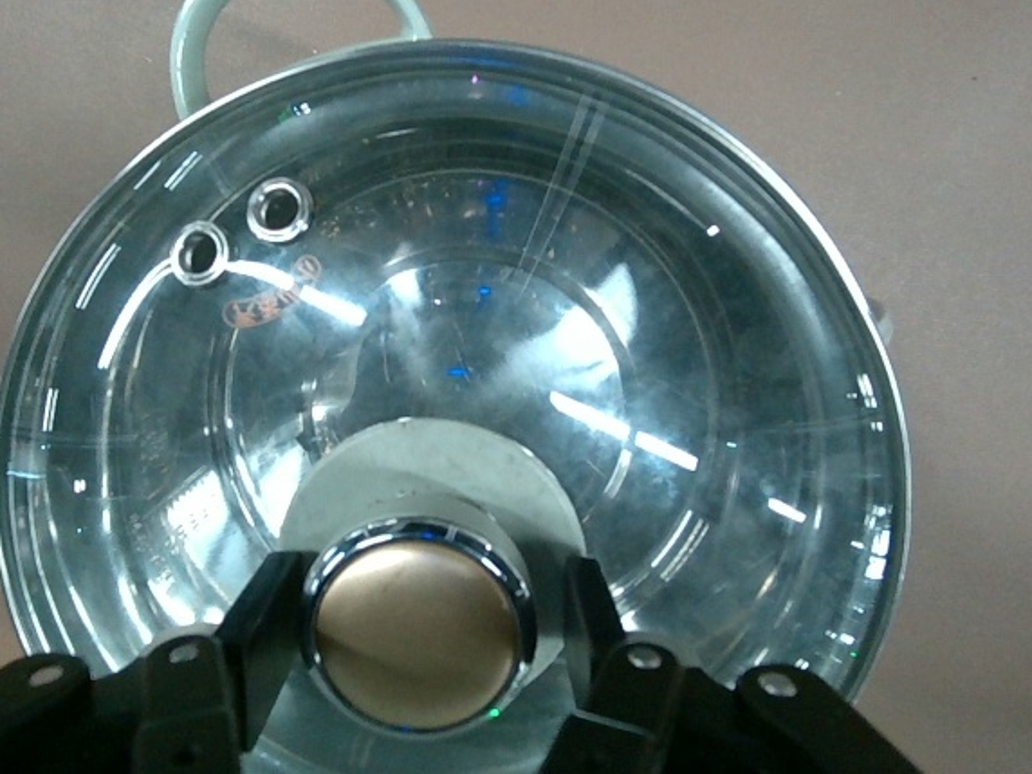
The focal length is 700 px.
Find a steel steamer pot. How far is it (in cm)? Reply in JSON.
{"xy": [444, 318], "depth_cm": 25.0}
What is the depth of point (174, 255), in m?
0.189
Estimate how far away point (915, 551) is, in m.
0.318
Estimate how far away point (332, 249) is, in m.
0.217
